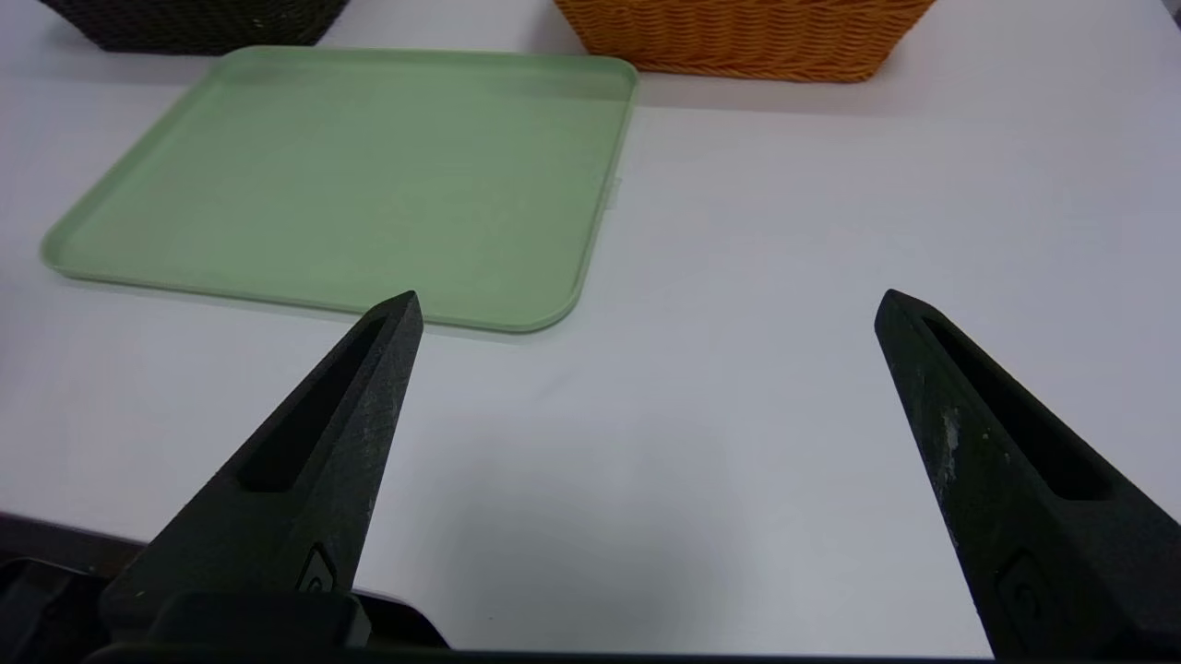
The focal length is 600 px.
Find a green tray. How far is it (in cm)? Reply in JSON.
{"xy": [351, 176], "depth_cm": 43.3}
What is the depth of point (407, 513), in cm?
28.7
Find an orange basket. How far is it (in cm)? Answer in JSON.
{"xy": [797, 40], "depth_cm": 41.8}
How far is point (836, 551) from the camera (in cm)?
26.0
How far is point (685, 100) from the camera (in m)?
0.454
